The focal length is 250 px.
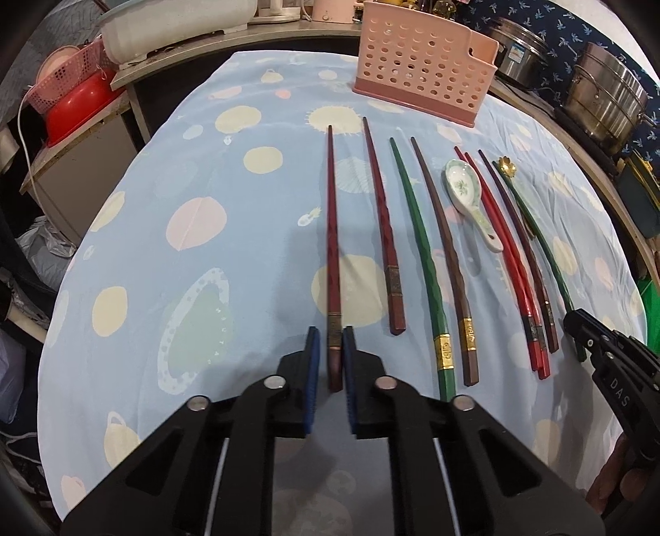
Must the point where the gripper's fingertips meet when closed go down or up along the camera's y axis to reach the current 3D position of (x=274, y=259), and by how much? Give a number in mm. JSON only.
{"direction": "up", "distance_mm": 40}

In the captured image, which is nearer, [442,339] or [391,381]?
[391,381]

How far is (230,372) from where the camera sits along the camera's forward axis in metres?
0.111

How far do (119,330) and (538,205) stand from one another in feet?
1.296

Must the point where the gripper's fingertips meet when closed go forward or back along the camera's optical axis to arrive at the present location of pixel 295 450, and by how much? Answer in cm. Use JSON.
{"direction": "back", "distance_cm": 3.5}

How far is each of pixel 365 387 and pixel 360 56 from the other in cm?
37.1

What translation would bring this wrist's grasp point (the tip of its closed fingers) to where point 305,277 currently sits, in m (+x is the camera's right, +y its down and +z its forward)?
(-0.014, -0.029, 0.012)

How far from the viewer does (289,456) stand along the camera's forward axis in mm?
93

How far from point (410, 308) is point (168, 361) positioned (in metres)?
0.137

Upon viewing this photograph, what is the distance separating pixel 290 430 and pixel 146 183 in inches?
8.81

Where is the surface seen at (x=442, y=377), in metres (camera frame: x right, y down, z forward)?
(0.060, 0.059, 0.117)

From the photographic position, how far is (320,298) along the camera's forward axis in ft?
0.449

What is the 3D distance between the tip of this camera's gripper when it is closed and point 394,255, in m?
0.064

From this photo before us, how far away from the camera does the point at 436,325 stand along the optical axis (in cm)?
13.3

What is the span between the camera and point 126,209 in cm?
15.6

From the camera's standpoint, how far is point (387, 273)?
14.8cm

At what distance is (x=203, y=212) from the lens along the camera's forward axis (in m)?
0.161

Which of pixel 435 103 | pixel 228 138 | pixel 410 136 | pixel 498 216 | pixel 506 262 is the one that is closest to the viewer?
pixel 506 262

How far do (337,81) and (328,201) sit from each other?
10.56 inches

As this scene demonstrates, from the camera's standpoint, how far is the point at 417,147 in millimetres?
227

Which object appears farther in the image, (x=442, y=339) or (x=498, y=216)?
(x=498, y=216)

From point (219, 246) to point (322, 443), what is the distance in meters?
0.126

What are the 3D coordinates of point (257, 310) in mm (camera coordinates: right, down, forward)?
(-38, 23, 129)

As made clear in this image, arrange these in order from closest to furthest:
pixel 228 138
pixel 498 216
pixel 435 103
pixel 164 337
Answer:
pixel 164 337 → pixel 498 216 → pixel 228 138 → pixel 435 103

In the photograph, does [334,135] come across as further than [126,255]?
Yes

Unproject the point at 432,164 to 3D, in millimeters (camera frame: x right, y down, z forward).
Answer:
(98, -99, 216)

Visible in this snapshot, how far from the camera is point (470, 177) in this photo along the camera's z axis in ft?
0.660
